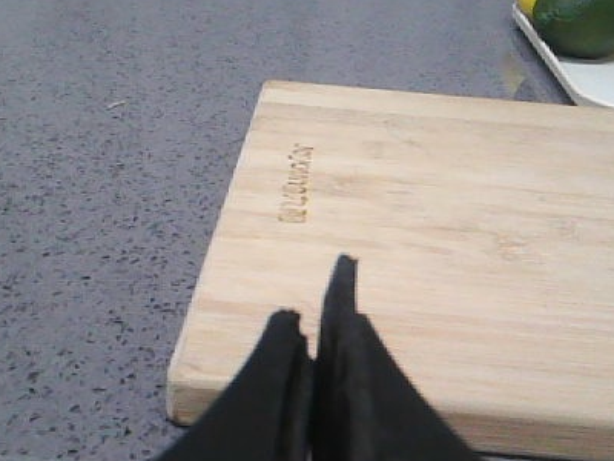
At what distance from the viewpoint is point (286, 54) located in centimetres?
50.2

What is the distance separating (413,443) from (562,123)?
12.89 inches

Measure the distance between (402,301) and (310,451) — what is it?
0.121 m

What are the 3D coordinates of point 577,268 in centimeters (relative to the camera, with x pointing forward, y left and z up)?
(25.8, -9.3, -1.3)

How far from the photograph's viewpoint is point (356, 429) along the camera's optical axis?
8.6 centimetres

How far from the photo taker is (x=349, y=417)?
9.2cm

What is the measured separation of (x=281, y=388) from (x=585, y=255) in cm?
19.8

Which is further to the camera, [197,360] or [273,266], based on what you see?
[273,266]

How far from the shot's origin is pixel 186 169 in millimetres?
339

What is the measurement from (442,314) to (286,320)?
12.0cm

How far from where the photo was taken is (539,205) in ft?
0.974

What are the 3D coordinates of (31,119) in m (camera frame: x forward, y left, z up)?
(0.377, 0.137, 0.056)

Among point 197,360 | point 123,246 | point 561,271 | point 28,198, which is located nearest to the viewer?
point 197,360

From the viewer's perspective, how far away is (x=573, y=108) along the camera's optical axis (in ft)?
1.305

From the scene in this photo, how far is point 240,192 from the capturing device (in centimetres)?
28.7

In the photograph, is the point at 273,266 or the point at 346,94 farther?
the point at 346,94

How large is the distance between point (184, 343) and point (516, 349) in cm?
9.4

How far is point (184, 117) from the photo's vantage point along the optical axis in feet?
1.289

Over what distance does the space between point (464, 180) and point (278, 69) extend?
0.198 meters

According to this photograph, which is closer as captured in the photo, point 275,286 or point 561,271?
point 275,286

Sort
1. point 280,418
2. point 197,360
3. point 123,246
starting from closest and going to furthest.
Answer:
point 280,418, point 197,360, point 123,246

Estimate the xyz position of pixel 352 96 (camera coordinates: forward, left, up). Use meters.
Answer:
(0.389, -0.024, 0.070)

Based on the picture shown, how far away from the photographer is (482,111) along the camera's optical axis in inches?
15.08
